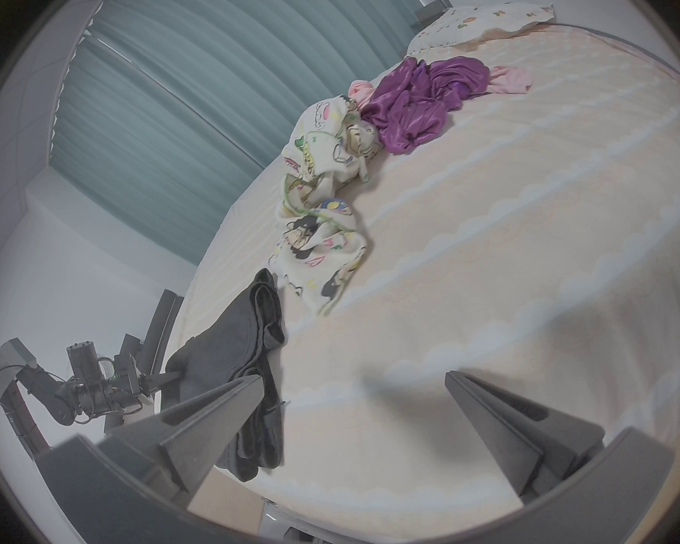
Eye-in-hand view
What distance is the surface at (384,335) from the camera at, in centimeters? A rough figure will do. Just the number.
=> 13
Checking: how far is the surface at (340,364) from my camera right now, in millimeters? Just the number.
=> 143
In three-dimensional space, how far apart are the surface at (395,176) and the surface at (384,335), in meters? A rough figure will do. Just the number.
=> 0.18
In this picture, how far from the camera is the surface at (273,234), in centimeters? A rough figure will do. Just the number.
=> 38
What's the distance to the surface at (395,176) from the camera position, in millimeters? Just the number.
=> 220
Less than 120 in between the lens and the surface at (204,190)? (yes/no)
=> Yes
